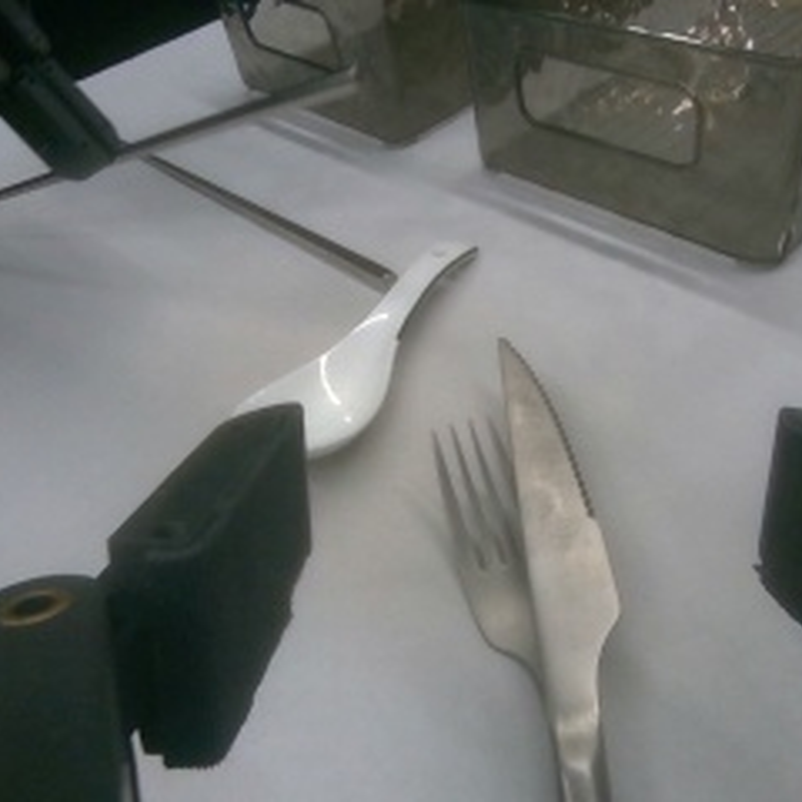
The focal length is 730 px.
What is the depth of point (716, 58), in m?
0.226
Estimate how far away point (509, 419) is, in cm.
21.3
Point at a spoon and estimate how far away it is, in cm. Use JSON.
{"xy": [335, 385], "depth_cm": 24.3}
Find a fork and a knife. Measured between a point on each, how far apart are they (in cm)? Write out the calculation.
Fork: at (489, 519), depth ≈ 20.9 cm
Knife: at (566, 559), depth ≈ 17.9 cm
Difference across the image ≈ 1.9 cm
Depth difference = 20.9 - 17.9 = 3.0 cm
Total distance = √(difference across the image² + depth difference²) = √(1.9² + 3.0²) = 3.6 cm
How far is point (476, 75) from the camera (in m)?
0.309
